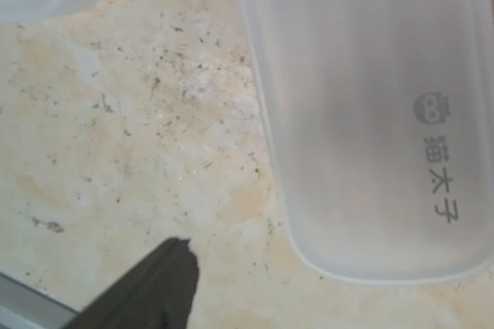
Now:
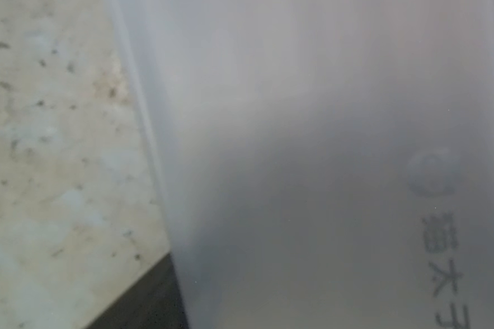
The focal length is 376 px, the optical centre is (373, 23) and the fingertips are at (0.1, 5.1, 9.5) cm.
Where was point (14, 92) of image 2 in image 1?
[185, 59]
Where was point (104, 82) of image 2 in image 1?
[237, 52]
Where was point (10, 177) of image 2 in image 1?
[181, 114]
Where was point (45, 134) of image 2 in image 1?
[202, 86]
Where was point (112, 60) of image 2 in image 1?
[242, 38]
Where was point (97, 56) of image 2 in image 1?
[233, 35]
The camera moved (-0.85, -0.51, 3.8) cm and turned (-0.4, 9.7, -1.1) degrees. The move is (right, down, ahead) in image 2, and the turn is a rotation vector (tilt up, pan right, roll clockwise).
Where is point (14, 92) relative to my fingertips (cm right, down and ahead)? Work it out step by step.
Same point in image 1: (185, 59)
Lens distortion: small
With the camera's turn undone = (185, 59) rotated by (0.4, -9.7, 1.1) degrees = (97, 55)
Disparity in x = 97 - 14 = 83 px
Pixels from centre = 97 - 373 = -276 px
Depth = (focal length · move right - pixels from centre · move ahead) / disparity = (376 · (-0.85) - (-276) · 3.8) / 83 = (-319.6 - (-1048.8)) / 83 = 729.2 / 83 = 8.8 cm
Right of the camera = (x - centre x) · depth / focal length = (14 - 373) · 8.8 / 376 = -8.4 cm
Down from the camera = (y - centre y) · depth / focal length = (92 - 23) · 8.8 / 376 = 1.6 cm
From the fingertips = (right, down, depth) - fingertips = (-8.4, 1.6, 8.8) - (0.1, 5.1, 9.5) = (-8.5, -3.5, -0.7) cm
Between the fingers? no
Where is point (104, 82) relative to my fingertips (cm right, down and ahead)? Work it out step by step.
Same point in image 1: (237, 52)
Lens distortion: small
With the camera's turn undone = (237, 52) rotated by (0.4, -9.7, 1.1) degrees = (159, 48)
Disparity in x = 159 - 104 = 55 px
Pixels from centre = 159 - 373 = -214 px
Depth = (focal length · move right - pixels from centre · move ahead) / disparity = (376 · (-0.85) - (-214) · 3.8) / 55 = (-319.6 - (-813.2)) / 55 = 493.6 / 55 = 9.0 cm
Right of the camera = (x - centre x) · depth / focal length = (104 - 373) · 9.0 / 376 = -6.4 cm
Down from the camera = (y - centre y) · depth / focal length = (82 - 23) · 9.0 / 376 = 1.4 cm
From the fingertips = (right, down, depth) - fingertips = (-6.4, 1.4, 9.0) - (0.1, 5.1, 9.5) = (-6.5, -3.7, -0.5) cm
Between the fingers? no
